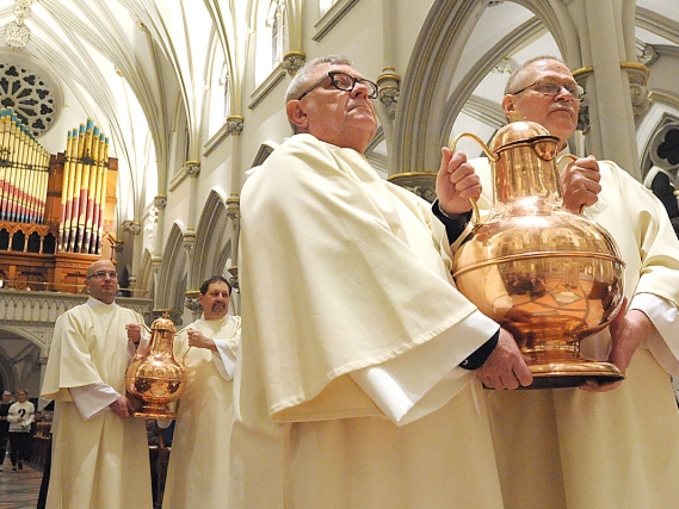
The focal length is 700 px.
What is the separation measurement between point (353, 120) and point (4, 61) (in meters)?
22.3

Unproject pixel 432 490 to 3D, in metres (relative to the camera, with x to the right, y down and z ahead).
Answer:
(0.19, 0.48, 1.41)

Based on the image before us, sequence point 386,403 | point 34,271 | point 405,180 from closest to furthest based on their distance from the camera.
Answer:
1. point 386,403
2. point 405,180
3. point 34,271

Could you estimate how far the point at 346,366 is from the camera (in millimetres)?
1331

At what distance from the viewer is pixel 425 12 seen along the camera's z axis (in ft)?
24.3

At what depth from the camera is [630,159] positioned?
4.51m

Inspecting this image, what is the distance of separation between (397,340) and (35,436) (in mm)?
12708

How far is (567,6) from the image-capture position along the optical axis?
545 cm

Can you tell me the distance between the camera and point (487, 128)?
39.7 ft

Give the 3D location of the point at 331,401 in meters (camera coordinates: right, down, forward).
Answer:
(-0.02, 0.29, 1.40)

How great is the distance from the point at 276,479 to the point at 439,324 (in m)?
0.51

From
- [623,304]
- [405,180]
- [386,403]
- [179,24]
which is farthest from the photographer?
[179,24]

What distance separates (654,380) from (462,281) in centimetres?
60

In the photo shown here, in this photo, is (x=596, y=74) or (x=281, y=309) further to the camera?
(x=596, y=74)

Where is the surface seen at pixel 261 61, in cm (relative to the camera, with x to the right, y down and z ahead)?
(-134, -333, 1200)

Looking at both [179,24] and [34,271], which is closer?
[179,24]

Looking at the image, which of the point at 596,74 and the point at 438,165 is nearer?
the point at 596,74

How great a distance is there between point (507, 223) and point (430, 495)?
1.89 feet

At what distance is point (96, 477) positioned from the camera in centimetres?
399

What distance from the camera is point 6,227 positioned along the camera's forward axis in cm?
1951

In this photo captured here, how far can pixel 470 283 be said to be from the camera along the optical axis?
145cm

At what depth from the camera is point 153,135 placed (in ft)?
56.8

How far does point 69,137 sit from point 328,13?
14.1 m
